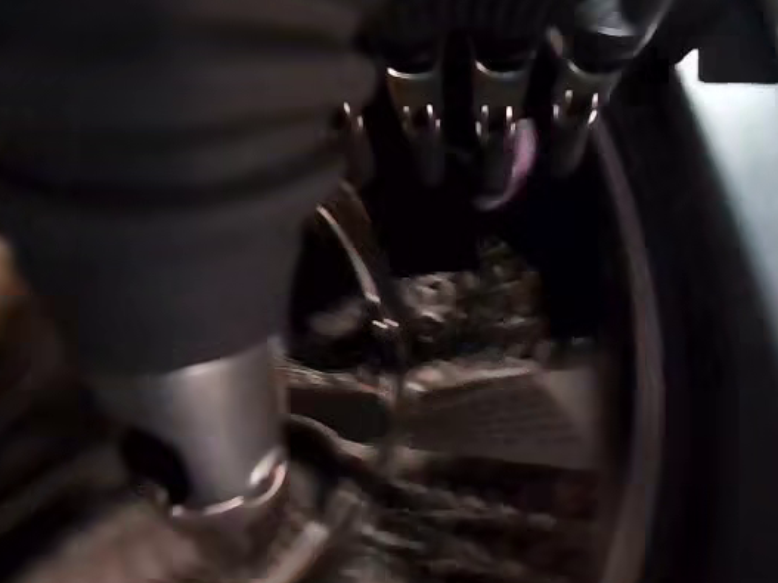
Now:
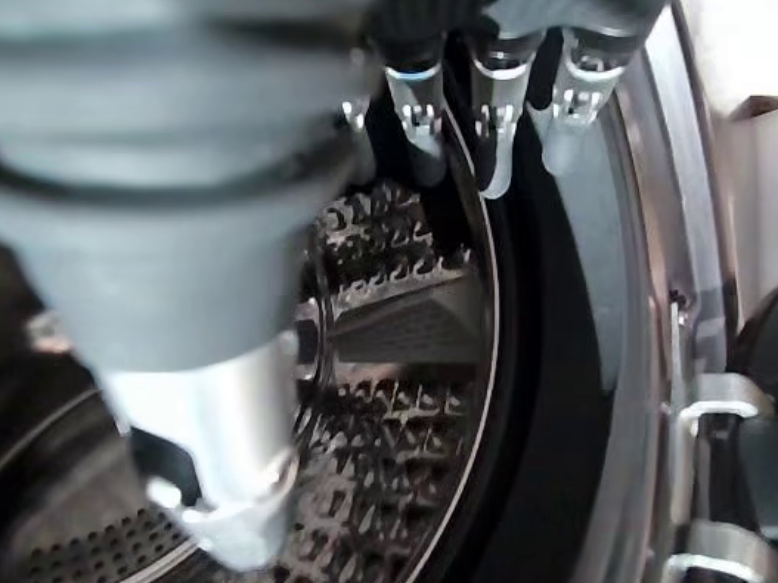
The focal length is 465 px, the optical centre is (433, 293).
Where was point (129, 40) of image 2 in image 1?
moved
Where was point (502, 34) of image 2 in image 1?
on the gripper
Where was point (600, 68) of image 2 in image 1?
on the gripper
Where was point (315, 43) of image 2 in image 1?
on the gripper
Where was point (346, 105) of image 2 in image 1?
on the gripper
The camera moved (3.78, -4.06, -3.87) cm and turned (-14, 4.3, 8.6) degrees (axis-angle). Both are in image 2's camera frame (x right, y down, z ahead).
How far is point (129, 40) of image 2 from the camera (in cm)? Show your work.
Match in image 1: it moved, so can't triangulate
Depth by eye ≈ 4.4 cm
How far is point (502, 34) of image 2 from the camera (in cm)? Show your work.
Match in image 1: it moves with the camera, so can't triangulate
Depth by eye ≈ 8.7 cm
